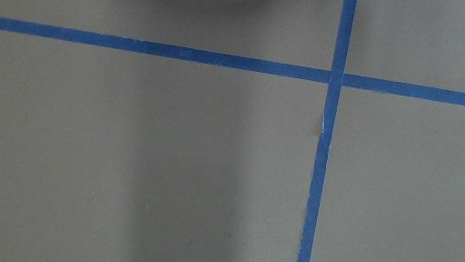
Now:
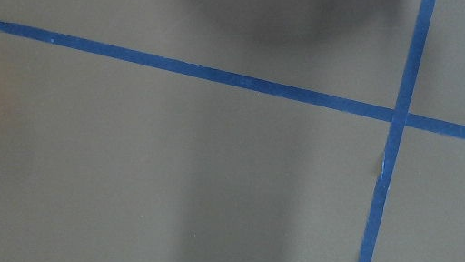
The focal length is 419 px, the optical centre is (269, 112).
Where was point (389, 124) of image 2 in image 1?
[326, 85]
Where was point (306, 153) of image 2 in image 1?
[250, 119]
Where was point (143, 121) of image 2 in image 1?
[85, 100]
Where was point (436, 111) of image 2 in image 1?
[370, 70]
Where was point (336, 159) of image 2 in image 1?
[279, 123]
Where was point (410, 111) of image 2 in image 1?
[345, 71]
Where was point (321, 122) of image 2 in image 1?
[261, 88]
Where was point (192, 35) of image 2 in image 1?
[127, 9]
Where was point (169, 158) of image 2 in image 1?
[115, 135]
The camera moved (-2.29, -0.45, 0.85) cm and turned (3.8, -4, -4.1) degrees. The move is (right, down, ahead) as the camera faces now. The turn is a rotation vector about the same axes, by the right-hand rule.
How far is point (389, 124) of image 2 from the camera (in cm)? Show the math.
In image 1: (326, 85)
Lens distortion: small
Corrected for the turn = (326, 85) rotated by (-3.8, 4, 4.1) degrees = (357, 118)
Parallax in x = 357 − 389 = -32 px
Pixels from centre = 357 − 269 = 88 px
Depth = (focal length × move right − pixels from centre × move ahead) ÷ parallax = (419 × (-2.29) − 88 × 0.85) ÷ (-32) = (-959.51 − 74.8) ÷ (-32) = -1034.31 ÷ (-32) = 32.3 cm
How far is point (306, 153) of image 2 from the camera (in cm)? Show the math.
In image 1: (250, 119)
Lens distortion: small
Corrected for the turn = (250, 119) rotated by (-3.8, 4, 4.1) degrees = (278, 147)
Parallax in x = 278 − 306 = -28 px
Pixels from centre = 278 − 269 = 9 px
Depth = (focal length × move right − pixels from centre × move ahead) ÷ parallax = (419 × (-2.29) − 9 × 0.85) ÷ (-28) = (-959.51 − 7.65) ÷ (-28) = -967.16 ÷ (-28) = 34.5 cm
